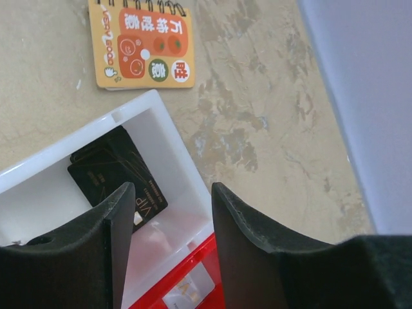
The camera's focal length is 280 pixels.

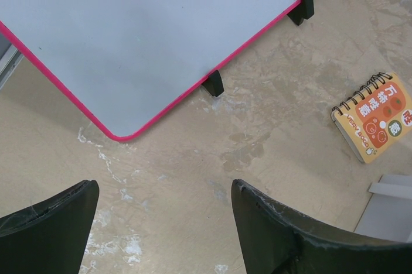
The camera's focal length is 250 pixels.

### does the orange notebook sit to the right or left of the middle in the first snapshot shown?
left

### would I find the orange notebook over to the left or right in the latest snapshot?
right

